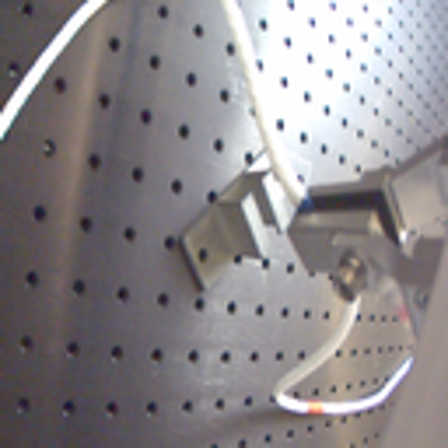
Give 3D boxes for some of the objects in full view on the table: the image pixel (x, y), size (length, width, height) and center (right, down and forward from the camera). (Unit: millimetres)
- metal bracket: [236, 222], [87, 36, 29], [18, -4, 224] mm

